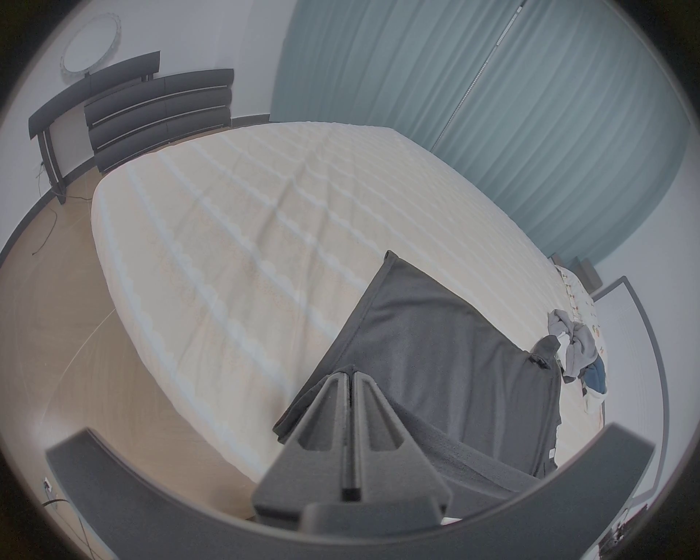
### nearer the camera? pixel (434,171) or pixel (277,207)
pixel (277,207)

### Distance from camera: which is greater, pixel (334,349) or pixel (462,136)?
pixel (462,136)

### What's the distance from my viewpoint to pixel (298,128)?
0.512 m

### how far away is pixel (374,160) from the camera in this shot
0.533 m

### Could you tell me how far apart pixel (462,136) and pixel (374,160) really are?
1.060 m

